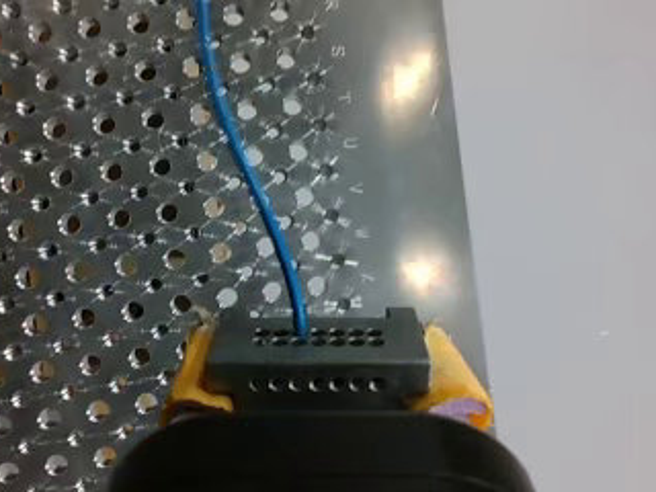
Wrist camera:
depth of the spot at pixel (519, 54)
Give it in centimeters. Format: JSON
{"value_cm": 28.6}

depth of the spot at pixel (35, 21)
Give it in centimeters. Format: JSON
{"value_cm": 25.5}

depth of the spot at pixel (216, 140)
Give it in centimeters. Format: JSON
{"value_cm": 26.4}

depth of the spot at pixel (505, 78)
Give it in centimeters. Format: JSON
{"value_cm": 28.5}

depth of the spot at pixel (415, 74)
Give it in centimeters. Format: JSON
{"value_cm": 27.7}

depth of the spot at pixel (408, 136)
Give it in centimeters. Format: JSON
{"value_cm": 27.7}

